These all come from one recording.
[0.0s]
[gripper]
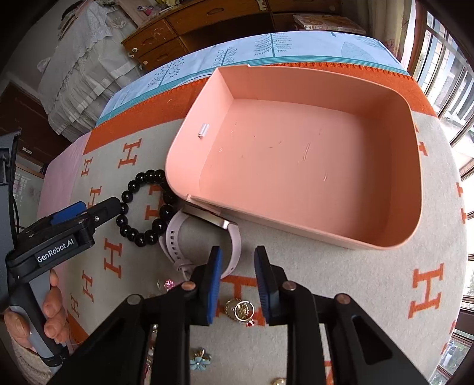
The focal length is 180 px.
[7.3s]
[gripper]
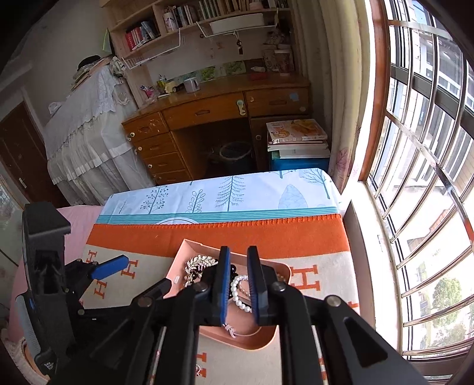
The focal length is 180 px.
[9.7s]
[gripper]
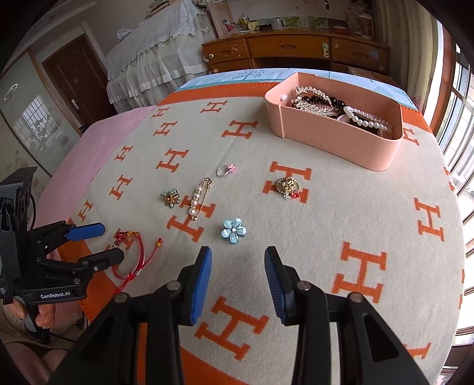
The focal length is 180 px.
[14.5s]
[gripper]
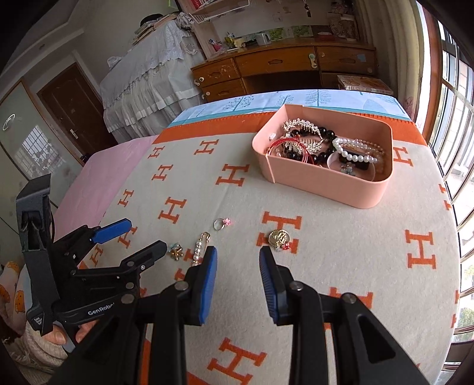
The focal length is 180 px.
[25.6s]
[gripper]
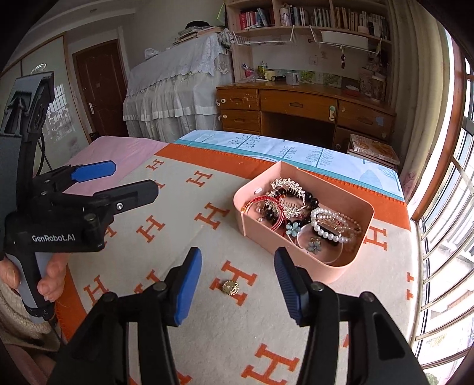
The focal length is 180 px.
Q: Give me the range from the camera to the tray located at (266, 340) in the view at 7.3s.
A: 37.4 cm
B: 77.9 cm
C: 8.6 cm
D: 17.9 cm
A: D
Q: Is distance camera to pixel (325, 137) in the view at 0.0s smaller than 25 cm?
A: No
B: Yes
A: B
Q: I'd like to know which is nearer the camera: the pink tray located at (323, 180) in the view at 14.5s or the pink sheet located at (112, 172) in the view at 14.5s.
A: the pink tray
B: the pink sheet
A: A
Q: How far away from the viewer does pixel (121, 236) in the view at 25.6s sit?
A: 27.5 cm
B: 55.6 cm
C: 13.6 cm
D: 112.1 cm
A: A
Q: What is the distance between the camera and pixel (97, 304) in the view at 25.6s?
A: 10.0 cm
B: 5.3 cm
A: B
